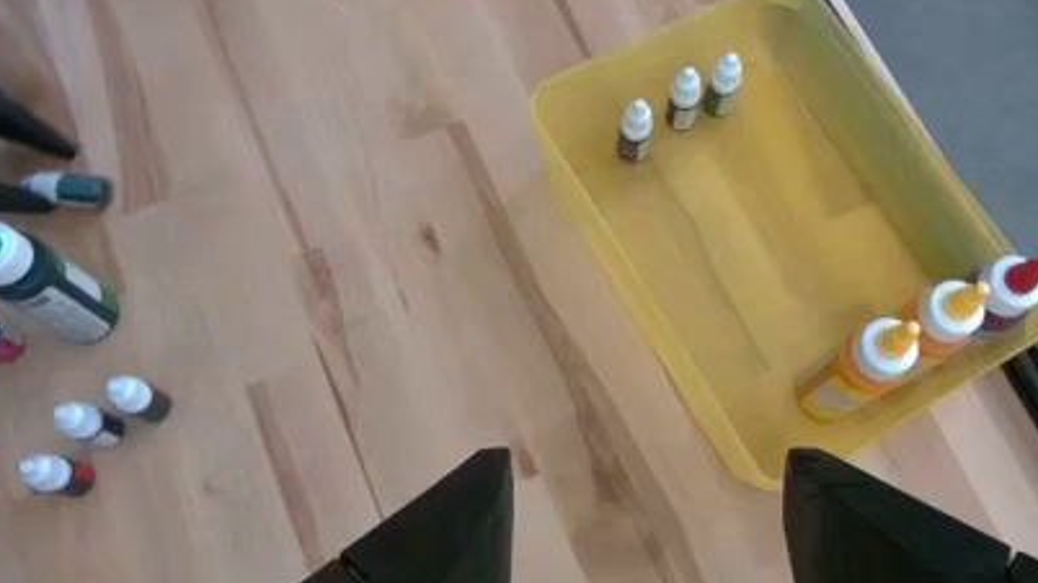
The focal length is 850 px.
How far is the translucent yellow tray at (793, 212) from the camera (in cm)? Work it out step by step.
True span ≈ 25.2 cm
Edge pixels: (667, 28), (907, 417)
Span in the image = sqrt((907 - 667)^2 + (417 - 28)^2) = 457 px
Distance from the camera = focal length * true span / span in the image = 850 * 25.2 / 457 = 46.9 cm
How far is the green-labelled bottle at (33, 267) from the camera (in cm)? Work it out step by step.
True span ≈ 3.2 cm
Edge pixels: (12, 303), (45, 247)
Span in the image = sqrt((45 - 12)^2 + (303 - 247)^2) = 65 px
Distance from the camera = focal length * true span / span in the image = 850 * 3.2 / 65 = 41.8 cm
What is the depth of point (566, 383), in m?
0.478
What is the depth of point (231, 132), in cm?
51.5
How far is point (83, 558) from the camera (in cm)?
43.7
